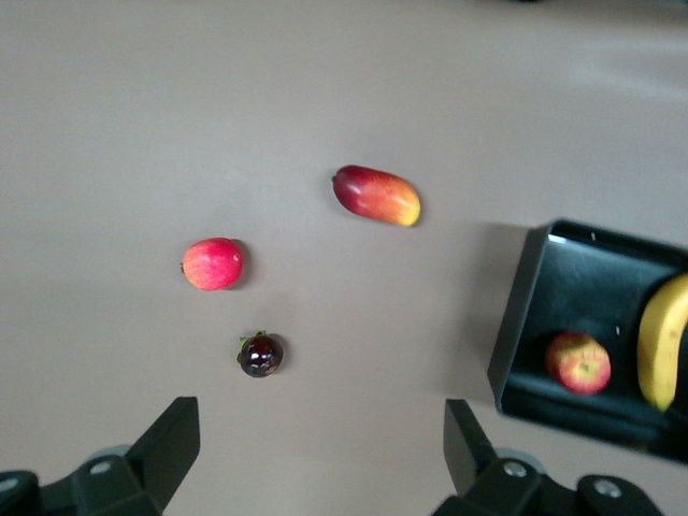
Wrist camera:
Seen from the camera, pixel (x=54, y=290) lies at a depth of 65.8 centimetres.
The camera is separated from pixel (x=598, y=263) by 55.7 centimetres.
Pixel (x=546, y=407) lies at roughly 58.0 centimetres from the camera.
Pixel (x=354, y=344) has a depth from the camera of 60.9 centimetres.
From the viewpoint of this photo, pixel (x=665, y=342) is 51.2 centimetres away.
